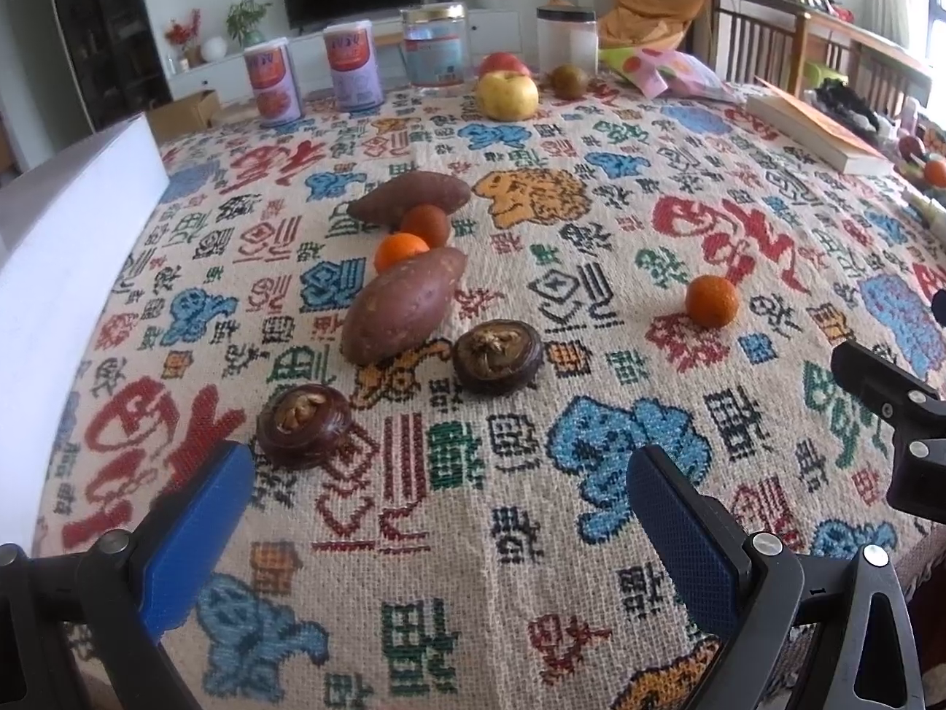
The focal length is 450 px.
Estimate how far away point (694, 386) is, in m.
0.194
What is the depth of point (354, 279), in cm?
28.5
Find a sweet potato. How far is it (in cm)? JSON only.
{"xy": [400, 306], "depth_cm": 21.2}
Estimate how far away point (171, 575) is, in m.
0.062
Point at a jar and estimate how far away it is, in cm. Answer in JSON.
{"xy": [433, 30], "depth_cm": 49.4}
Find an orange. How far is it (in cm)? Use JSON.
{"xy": [712, 300], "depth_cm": 21.0}
